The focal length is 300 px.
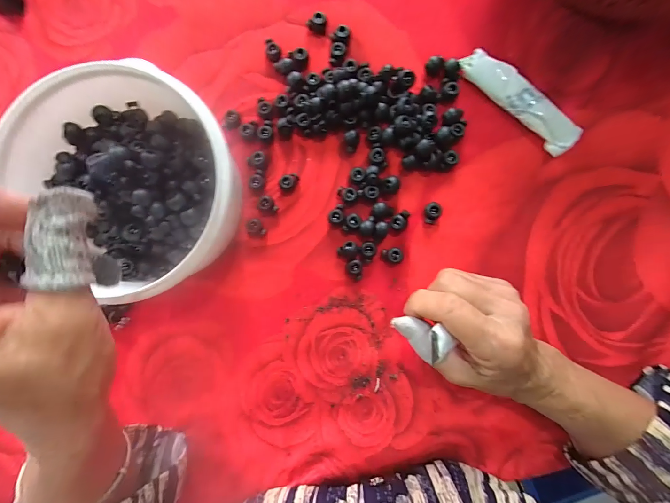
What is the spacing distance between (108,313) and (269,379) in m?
0.15

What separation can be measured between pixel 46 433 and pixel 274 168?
227mm

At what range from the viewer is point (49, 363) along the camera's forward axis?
0.13 m

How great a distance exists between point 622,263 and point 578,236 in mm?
44

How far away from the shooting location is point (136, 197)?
227 millimetres

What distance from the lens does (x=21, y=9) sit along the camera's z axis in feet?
0.91

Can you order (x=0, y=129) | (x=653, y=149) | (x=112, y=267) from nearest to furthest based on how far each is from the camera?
1. (x=112, y=267)
2. (x=0, y=129)
3. (x=653, y=149)

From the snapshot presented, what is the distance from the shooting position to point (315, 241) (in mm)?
280

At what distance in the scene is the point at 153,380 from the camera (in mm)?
278

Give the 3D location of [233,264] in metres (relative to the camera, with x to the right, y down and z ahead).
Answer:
(-0.093, 0.012, 0.277)

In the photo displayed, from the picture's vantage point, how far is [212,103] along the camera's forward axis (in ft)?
0.91

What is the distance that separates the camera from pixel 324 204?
0.28 m

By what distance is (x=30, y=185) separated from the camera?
23.2 cm

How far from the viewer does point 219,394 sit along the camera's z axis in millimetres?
277

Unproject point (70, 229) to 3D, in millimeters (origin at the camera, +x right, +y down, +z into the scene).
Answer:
(-118, -10, 135)

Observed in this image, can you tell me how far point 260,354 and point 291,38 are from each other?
0.29 meters

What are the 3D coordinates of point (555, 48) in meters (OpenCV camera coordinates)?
(0.197, -0.182, 0.272)

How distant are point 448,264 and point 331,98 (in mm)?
176

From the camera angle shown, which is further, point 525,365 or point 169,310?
point 169,310

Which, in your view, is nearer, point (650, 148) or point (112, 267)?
point (112, 267)

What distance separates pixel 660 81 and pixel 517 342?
0.29m

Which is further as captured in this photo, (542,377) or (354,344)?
(354,344)

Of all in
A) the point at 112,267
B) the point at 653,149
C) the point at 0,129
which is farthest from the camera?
the point at 653,149
